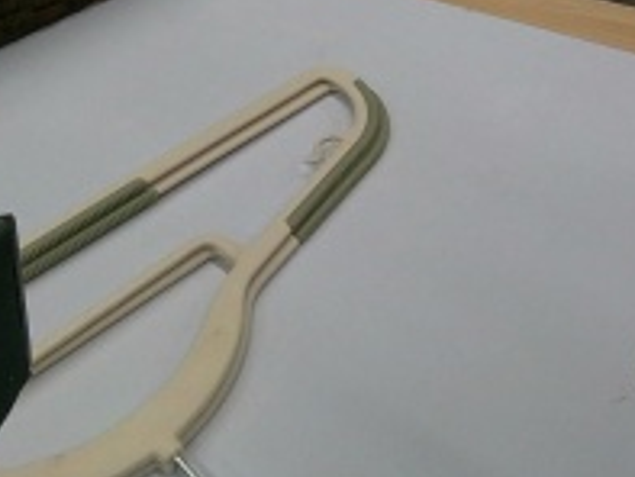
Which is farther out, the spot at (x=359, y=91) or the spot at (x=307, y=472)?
the spot at (x=359, y=91)

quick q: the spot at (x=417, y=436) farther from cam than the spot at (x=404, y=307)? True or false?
false

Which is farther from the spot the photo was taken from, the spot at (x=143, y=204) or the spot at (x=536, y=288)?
the spot at (x=143, y=204)

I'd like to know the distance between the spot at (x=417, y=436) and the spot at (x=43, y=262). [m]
approximately 0.174 metres

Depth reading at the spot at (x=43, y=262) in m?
approximately 0.301 metres

